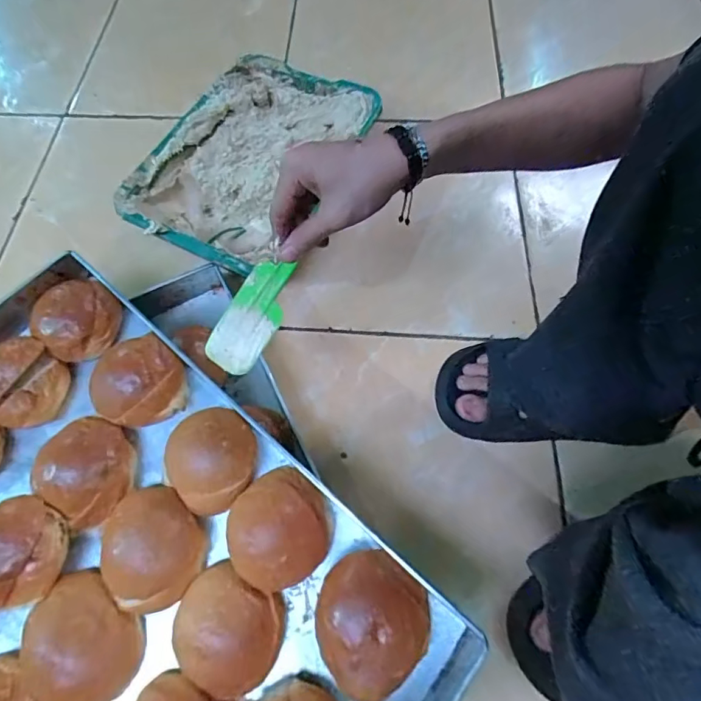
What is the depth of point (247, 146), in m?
0.670
